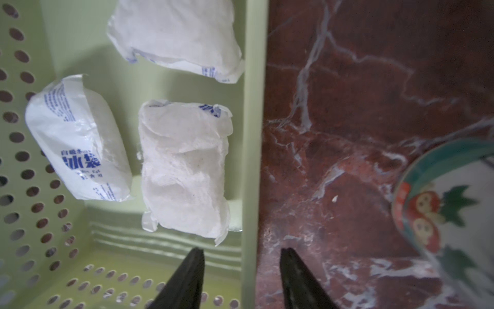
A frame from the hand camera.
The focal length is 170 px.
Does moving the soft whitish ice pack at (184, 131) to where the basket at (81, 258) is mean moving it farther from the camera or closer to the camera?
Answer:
farther
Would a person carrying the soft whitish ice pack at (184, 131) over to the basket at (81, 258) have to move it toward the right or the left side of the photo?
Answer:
left
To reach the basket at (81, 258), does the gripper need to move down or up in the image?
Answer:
down
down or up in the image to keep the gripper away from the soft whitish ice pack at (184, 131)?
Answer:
down
